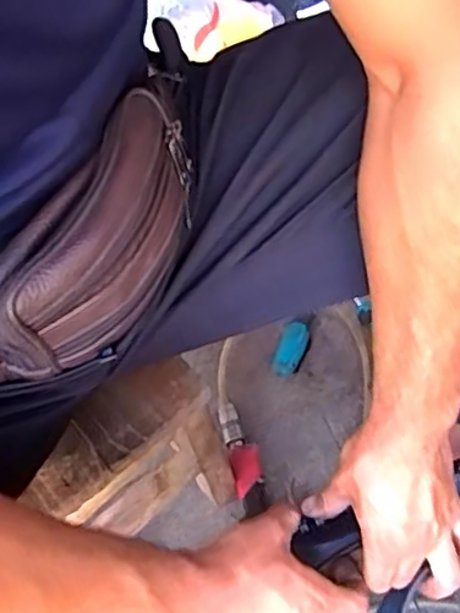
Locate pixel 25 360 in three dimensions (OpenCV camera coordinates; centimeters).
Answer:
(-10.6, 2.8, 38.3)

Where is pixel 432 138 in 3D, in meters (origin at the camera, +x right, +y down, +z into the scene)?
(0.102, -0.084, 0.337)

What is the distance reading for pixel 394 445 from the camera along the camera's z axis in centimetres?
46.7

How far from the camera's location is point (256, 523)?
481mm

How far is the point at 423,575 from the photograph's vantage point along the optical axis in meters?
0.52

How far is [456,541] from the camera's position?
507 mm

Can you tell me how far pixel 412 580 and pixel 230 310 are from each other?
0.25m

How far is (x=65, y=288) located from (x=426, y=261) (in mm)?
193

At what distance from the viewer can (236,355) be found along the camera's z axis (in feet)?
2.84

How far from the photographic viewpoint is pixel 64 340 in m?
0.38

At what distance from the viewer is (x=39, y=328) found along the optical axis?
1.182 feet

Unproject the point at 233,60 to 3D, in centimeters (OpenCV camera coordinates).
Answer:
(0.4, -16.4, 46.5)

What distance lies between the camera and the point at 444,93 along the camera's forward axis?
32.2cm

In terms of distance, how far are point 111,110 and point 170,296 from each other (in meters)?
0.14

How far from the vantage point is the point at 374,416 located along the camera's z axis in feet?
1.55

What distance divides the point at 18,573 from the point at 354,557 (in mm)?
284
